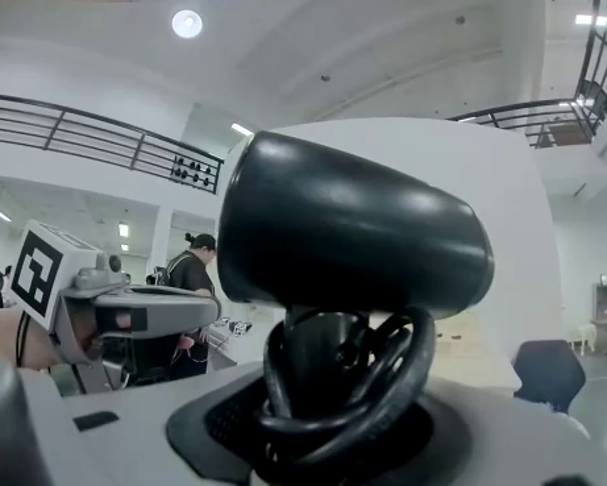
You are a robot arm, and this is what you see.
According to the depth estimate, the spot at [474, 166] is thirty-seven inches from the camera.
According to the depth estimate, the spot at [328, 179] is three inches from the camera.
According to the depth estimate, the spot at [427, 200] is three inches from the camera.
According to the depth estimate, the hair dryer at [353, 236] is three inches from the camera.
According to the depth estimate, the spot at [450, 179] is forty inches from the camera.
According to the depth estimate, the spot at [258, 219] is three inches from the camera.
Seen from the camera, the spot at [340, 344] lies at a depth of three inches.
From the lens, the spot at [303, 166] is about three inches away.
